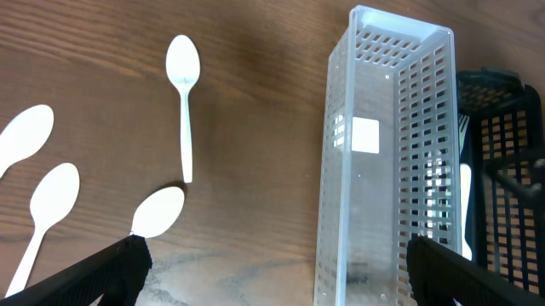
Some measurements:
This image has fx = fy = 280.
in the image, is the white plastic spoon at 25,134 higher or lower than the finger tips The white plastic spoon at 25,134 is higher in the image.
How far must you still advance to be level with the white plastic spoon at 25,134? 18.8 cm.
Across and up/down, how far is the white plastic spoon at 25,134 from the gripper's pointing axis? It's 25.4 cm to the left and 3.4 cm down in the gripper's frame.
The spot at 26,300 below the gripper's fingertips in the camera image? Yes.
